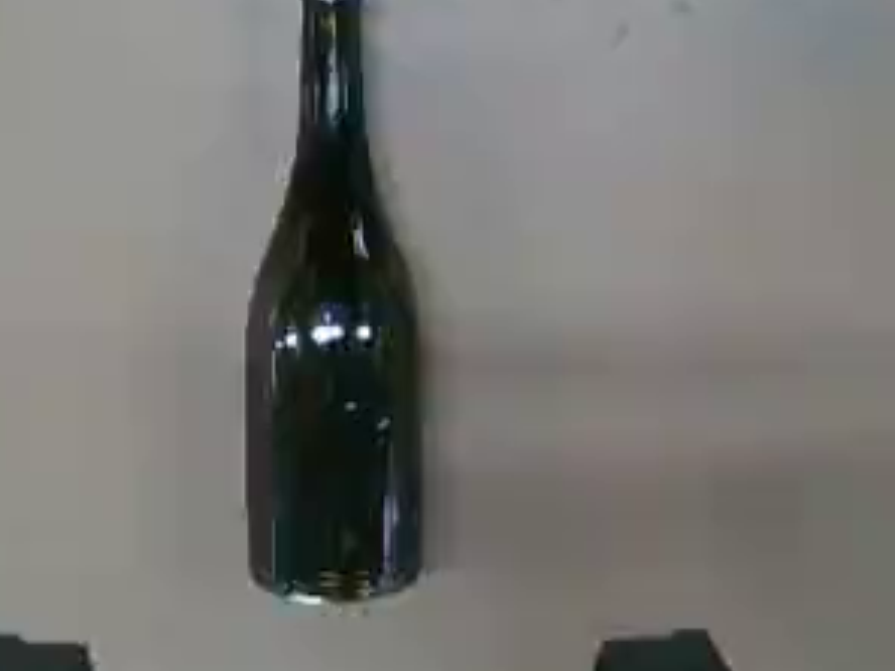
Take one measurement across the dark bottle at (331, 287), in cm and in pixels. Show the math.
True span: about 7.3 cm
Opposite edges: (255, 287), (409, 287)
Apparent span = 409 - 255 = 154 px
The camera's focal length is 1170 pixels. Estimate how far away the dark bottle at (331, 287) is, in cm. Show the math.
Distance from the camera = focal length * true span / apparent span = 1170 * 7.3 / 154 = 55.5 cm
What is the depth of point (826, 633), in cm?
62.2
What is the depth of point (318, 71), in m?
0.555
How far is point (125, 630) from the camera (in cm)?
63.6
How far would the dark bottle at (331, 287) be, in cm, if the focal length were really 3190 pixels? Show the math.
Distance from the camera = focal length * true span / apparent span = 3190 * 7.3 / 154 = 151.2 cm
